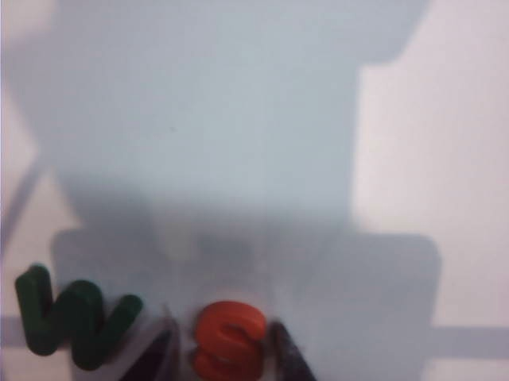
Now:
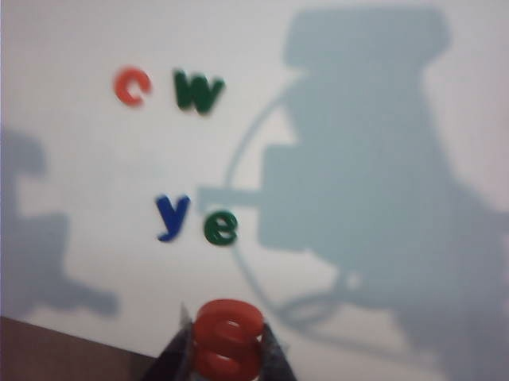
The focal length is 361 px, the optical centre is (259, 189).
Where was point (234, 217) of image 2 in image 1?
out of view
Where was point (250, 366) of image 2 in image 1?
on the gripper
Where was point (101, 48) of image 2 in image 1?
out of view
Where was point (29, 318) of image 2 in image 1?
out of view
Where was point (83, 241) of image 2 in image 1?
out of view
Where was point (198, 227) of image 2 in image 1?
out of view
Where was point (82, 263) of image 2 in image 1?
out of view
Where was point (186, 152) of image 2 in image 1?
out of view
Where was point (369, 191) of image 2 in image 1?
out of view
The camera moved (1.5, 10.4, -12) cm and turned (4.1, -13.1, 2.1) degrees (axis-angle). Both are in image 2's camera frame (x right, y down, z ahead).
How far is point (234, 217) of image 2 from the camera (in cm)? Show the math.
In image 1: out of view, so can't triangulate
Estimated depth ≈ 23.3 cm
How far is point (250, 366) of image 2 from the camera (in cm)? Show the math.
In image 1: it moves with the camera, so can't triangulate
Estimated depth ≈ 9.6 cm
